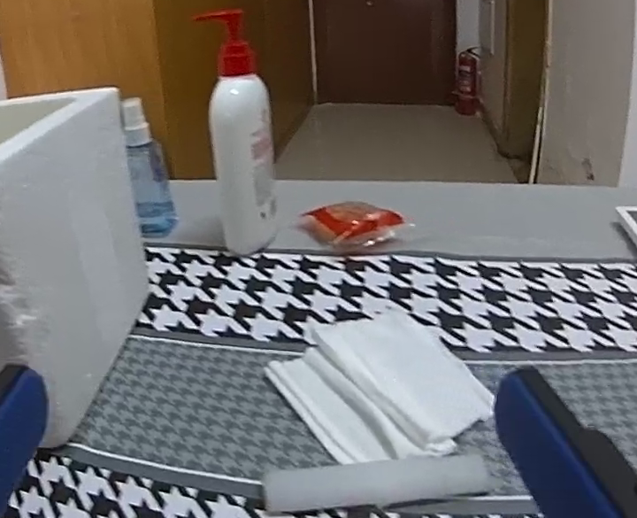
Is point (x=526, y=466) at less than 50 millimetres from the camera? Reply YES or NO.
NO
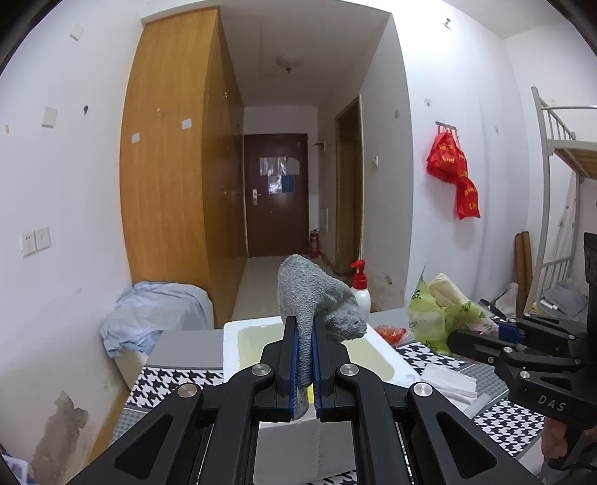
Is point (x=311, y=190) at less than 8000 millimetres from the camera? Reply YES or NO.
YES
